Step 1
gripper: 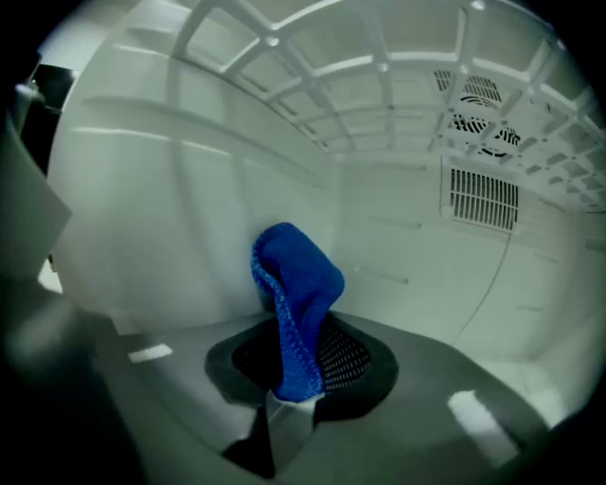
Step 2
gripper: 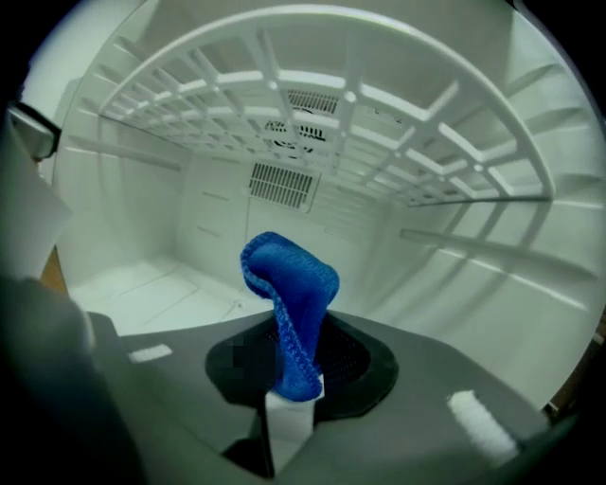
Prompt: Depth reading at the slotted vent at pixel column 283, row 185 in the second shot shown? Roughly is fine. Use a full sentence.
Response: The camera is separated from the slotted vent at pixel column 283, row 185 in the second shot shown by 0.19 m.

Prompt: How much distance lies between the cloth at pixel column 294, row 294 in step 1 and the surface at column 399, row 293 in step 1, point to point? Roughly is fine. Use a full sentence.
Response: The cloth at pixel column 294, row 294 in step 1 and the surface at column 399, row 293 in step 1 sit about 0.12 m from each other.

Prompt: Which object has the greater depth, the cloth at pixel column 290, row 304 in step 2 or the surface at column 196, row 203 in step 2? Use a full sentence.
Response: Of the cloth at pixel column 290, row 304 in step 2 and the surface at column 196, row 203 in step 2, the more distant from the viewpoint is the surface at column 196, row 203 in step 2.

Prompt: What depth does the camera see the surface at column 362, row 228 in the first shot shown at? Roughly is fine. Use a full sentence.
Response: The distance between the camera and the surface at column 362, row 228 in the first shot shown comes out to 0.16 m.

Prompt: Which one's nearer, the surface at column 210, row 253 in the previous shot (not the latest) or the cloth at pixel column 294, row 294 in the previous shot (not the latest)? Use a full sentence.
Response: The nearer to the camera, of the surface at column 210, row 253 in the previous shot (not the latest) and the cloth at pixel column 294, row 294 in the previous shot (not the latest), is the surface at column 210, row 253 in the previous shot (not the latest).

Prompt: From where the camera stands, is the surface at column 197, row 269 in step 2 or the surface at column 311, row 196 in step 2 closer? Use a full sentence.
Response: Comparing the surface at column 197, row 269 in step 2 with the surface at column 311, row 196 in step 2, the nearer to the camera is the surface at column 311, row 196 in step 2.

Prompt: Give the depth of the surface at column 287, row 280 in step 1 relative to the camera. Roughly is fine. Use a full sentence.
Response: The depth of the surface at column 287, row 280 in step 1 is 0.09 m.

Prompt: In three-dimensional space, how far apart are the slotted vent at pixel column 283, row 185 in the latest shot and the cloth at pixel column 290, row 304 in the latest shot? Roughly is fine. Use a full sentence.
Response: A string stretched from the slotted vent at pixel column 283, row 185 in the latest shot to the cloth at pixel column 290, row 304 in the latest shot would measure 0.16 m.

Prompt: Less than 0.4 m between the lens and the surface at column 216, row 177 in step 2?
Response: Yes.

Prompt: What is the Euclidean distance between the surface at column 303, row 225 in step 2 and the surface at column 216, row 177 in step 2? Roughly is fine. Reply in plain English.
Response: Straight-line distance, the surface at column 303, row 225 in step 2 to the surface at column 216, row 177 in step 2: 0.16 m.

